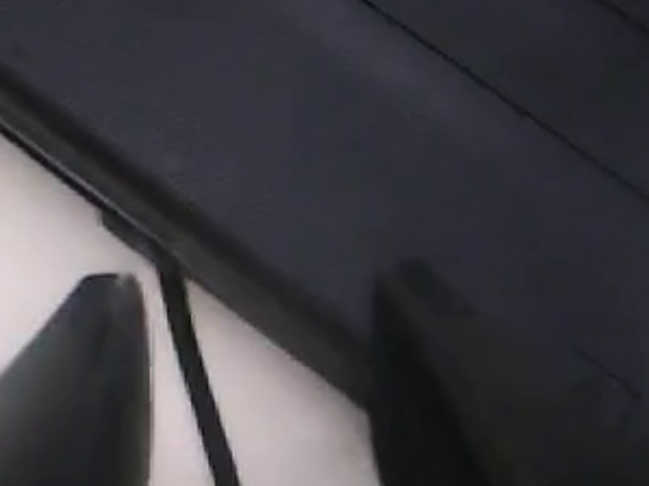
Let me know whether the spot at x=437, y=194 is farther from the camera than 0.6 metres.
no

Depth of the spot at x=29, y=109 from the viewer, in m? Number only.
0.263

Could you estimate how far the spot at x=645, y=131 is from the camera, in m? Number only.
0.272

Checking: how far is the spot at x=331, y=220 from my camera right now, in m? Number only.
0.261

